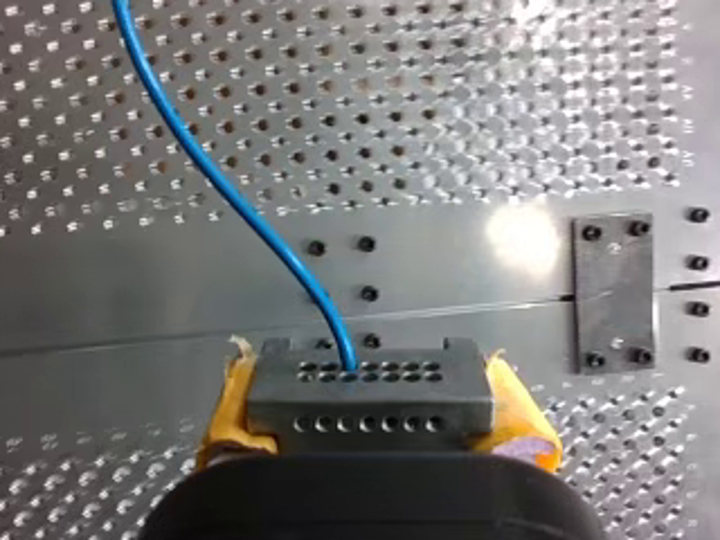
<question>From the camera, how far is pixel [707, 57]?
A) 63.9 centimetres B) 42.4 centimetres</question>
<answer>B</answer>
<question>Say the depth of pixel [149, 55].
A) 65.5 centimetres B) 38.9 centimetres</question>
<answer>B</answer>
<question>Pixel [295, 282] closer than 20 centimetres to the lens?
A) Yes B) No</question>
<answer>B</answer>
<question>Q: distance between pixel [577, 383] and pixel [354, 304]?
A) 30.8 centimetres B) 62.2 centimetres C) 125.5 centimetres D) 15.3 centimetres</question>
<answer>D</answer>
<question>I need to know: is pixel [354, 304] over 24 centimetres from the camera?
A) No B) Yes</question>
<answer>B</answer>
<question>I'd like to know the distance between pixel [149, 55] and pixel [599, 221].
A) 62.5 centimetres B) 136.9 centimetres C) 13.0 centimetres D) 28.5 centimetres</question>
<answer>D</answer>
<question>Distance from pixel [707, 57] to pixel [295, 282]?
A) 110.0 centimetres B) 28.9 centimetres C) 56.4 centimetres</question>
<answer>B</answer>
